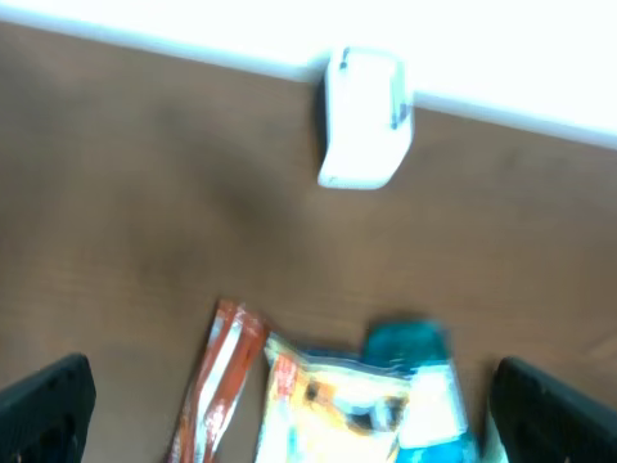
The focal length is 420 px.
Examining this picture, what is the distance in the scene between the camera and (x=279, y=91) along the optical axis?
525 mm

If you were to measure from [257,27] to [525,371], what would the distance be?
0.480 m

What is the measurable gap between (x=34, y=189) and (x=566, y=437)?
429 millimetres

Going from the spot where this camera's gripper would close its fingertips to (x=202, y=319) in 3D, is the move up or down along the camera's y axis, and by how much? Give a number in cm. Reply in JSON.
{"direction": "down", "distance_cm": 4.5}

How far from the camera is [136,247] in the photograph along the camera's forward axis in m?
0.380

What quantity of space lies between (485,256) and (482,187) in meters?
0.106

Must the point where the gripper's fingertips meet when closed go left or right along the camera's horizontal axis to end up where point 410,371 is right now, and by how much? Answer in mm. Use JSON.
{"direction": "right", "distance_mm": 95}

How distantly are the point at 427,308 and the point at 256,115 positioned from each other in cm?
29.4

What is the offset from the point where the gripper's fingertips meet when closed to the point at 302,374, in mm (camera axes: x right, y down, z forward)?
(0, 79, 232)

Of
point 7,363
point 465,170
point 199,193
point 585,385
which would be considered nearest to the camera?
point 7,363

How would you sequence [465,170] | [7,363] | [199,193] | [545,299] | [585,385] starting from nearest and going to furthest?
[7,363] < [199,193] < [585,385] < [545,299] < [465,170]

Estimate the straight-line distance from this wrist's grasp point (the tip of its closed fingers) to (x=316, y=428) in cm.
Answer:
23.8

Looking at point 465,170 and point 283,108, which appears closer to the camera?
point 283,108

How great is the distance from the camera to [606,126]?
632 millimetres

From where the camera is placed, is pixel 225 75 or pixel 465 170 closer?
pixel 225 75

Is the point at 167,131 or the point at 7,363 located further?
the point at 167,131

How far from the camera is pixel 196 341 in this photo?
0.361 metres

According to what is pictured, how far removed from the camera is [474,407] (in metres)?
0.420

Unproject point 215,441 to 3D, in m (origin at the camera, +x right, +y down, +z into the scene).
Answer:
(-0.075, 0.167, 0.327)

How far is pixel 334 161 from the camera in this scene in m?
0.441

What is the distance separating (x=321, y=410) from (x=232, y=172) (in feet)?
0.848

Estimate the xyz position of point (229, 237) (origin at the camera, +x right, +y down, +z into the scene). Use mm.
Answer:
(-80, 6, 415)

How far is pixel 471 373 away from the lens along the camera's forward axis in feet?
1.428

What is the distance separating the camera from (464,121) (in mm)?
615

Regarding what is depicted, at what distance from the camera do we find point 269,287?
0.406m

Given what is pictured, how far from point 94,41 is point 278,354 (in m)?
0.410

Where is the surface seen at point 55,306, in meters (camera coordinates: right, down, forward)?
(-0.211, 0.063, 0.336)
